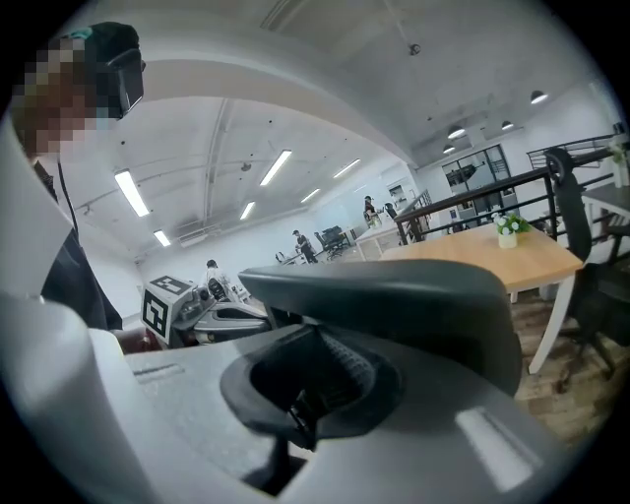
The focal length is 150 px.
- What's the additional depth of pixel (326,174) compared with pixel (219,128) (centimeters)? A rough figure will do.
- Along the optical axis, pixel (326,174) is offset behind pixel (219,128) by 416cm.
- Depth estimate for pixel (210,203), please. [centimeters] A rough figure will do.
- The z-distance from the camera to pixel (210,203) is 376cm.
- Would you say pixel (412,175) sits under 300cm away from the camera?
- No.
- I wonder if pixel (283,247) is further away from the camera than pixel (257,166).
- Yes.
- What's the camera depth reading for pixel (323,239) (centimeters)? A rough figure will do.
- Pixel (323,239) lies at roughly 592cm from the camera.
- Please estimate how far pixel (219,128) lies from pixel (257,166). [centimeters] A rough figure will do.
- In the real scene, pixel (219,128) and pixel (257,166) are separated by 208cm, point to point.
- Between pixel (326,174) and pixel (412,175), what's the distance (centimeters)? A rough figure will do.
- Measured in 3D, the distance from pixel (326,174) to pixel (412,175) is 347cm.
